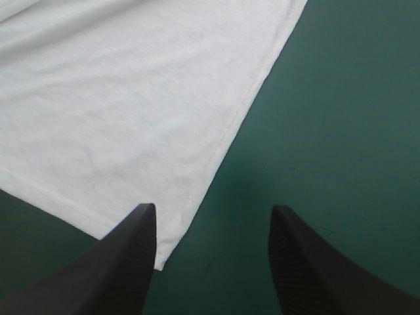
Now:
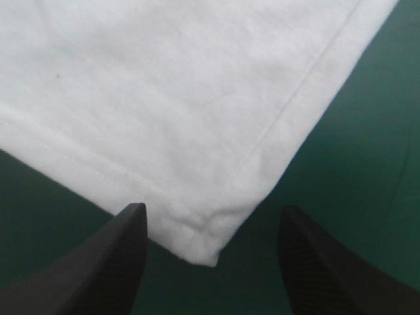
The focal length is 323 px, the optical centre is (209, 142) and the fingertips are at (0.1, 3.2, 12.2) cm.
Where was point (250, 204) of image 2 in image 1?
[177, 237]
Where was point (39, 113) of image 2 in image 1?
[82, 201]
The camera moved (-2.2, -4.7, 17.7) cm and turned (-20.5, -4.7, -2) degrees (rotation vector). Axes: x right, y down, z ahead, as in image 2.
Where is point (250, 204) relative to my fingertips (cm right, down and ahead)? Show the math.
Same point in image 1: (177, 237)
Lens distortion: small
Without the rotation = (177, 237) rotated by (20.5, 4.7, 2) degrees = (203, 118)
Parallax in y = 118 - 204 = -86 px
Pixels from centre = 118 - 142 = -24 px
Depth = (focal length * move down - pixels from centre * move ahead) / parallax = (323 * (-4.7) - (-24) * 17.7) / (-86) = (-1518.1 - (-424.8)) / (-86) = -1093.3 / (-86) = 12.7 cm
Right of the camera = (x - centre x) * depth / focal length = (250 - 209) * 12.7 / 323 = 1.6 cm
Down from the camera = (y - centre y) * depth / focal length = (204 - 142) * 12.7 / 323 = 2.4 cm
From the fingertips = (right, down, depth) - fingertips = (1.6, 2.4, 12.7) - (0.1, 3.2, 12.2) = (1.5, -0.8, 0.5) cm
If I closed now, would that point be between the fingertips? maybe
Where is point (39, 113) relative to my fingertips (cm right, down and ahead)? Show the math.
Same point in image 1: (82, 201)
Lens distortion: small
Without the rotation = (82, 201) rotated by (20.5, 4.7, 2) degrees = (112, 80)
Parallax in x = 112 - 39 = 73 px
Pixels from centre = 112 - 209 = -97 px
Depth = (focal length * move right - pixels from centre * move ahead) / parallax = (323 * (-2.2) - (-97) * 17.7) / 73 = (-710.6 - (-1716.9)) / 73 = 1006.3 / 73 = 13.8 cm
Right of the camera = (x - centre x) * depth / focal length = (39 - 209) * 13.8 / 323 = -7.3 cm
Down from the camera = (y - centre y) * depth / focal length = (113 - 142) * 13.8 / 323 = -1.2 cm
From the fingertips = (right, down, depth) - fingertips = (-7.3, -1.2, 13.8) - (0.1, 3.2, 12.2) = (-7.4, -4.4, 1.6) cm
If I closed now, would that point be between the fingertips? no
